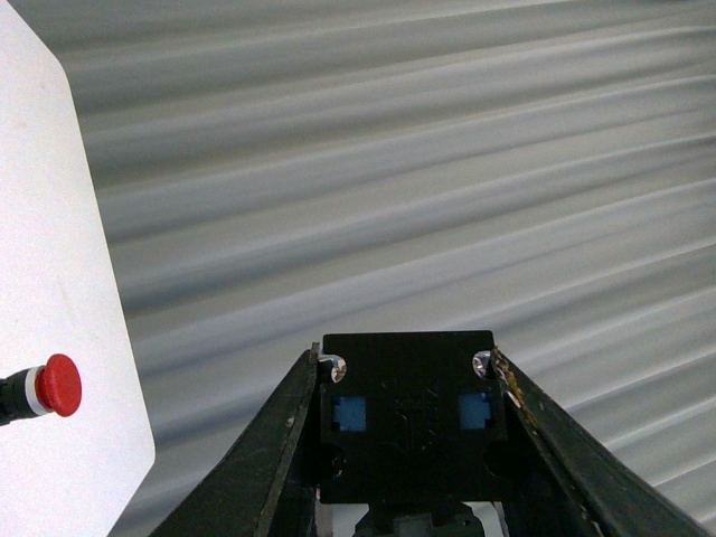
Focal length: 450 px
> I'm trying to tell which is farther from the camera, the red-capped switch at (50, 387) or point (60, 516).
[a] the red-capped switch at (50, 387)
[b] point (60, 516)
b
